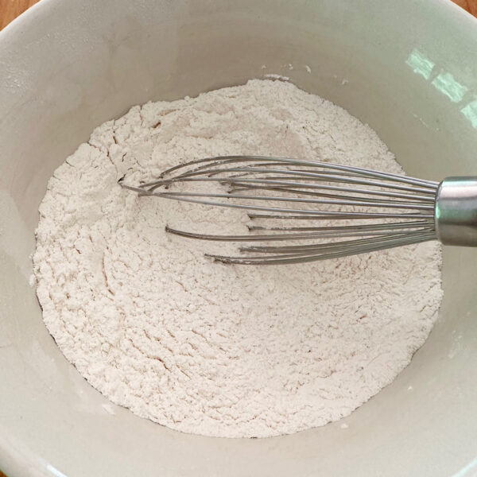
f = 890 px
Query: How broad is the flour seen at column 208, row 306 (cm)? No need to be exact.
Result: about 17 centimeters
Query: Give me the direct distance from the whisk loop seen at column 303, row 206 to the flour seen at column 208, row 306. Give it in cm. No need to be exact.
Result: about 7 centimeters
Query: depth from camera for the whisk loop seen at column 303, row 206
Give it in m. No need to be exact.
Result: about 0.40 meters
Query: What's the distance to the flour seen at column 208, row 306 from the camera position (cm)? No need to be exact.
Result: about 37 centimeters
